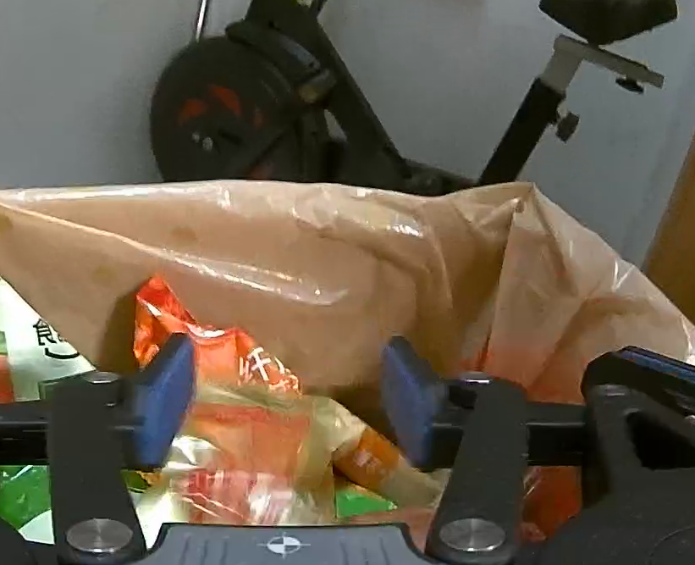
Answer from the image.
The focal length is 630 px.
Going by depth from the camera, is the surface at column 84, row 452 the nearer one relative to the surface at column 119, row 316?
Yes

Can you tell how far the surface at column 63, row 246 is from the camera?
About 245 mm

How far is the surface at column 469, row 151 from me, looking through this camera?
About 1357 mm

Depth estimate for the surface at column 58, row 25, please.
About 1118 mm

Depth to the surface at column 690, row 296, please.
About 719 mm

